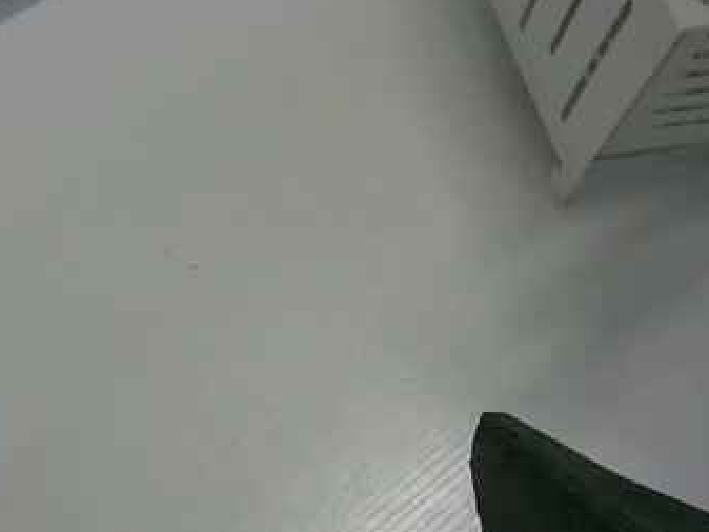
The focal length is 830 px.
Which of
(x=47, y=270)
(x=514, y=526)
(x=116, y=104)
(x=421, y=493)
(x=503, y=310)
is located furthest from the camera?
(x=116, y=104)

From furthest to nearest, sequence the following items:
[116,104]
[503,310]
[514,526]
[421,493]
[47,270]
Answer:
[116,104] → [503,310] → [47,270] → [421,493] → [514,526]

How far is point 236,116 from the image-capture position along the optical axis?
0.455 meters

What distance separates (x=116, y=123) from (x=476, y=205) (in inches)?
7.79

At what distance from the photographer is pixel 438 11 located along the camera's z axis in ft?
1.678

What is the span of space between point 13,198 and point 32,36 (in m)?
0.110

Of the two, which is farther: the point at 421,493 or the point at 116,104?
the point at 116,104

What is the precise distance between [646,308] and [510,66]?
16.1 cm

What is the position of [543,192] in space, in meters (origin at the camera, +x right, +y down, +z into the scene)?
(0.099, -0.038, 0.458)

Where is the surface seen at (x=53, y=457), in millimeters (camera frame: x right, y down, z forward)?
(-135, 86, 351)

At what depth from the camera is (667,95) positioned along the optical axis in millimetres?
393

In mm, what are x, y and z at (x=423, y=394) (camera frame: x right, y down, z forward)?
(32, 61, 392)

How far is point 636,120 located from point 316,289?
167mm

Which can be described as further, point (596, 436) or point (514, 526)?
point (596, 436)

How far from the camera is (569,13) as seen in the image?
0.420 metres

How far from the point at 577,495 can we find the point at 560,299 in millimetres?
333

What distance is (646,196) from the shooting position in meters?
0.467

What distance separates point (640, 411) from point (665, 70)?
0.509 feet

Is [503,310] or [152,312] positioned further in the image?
[503,310]

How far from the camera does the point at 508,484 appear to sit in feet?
0.430

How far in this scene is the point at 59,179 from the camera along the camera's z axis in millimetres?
420

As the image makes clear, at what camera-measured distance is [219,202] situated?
42.7cm

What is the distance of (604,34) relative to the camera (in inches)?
15.52
